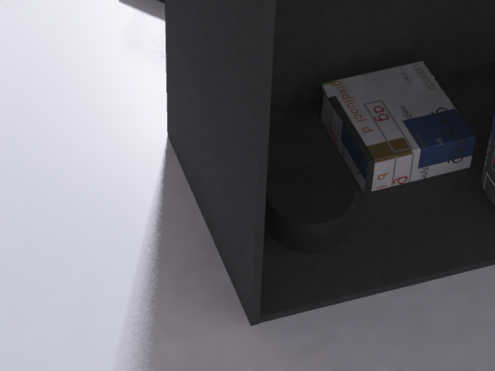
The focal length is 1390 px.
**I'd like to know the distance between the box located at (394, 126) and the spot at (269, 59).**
226 mm.

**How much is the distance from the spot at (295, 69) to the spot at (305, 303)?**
174 mm.

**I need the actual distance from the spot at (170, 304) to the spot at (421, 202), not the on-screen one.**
171 mm.

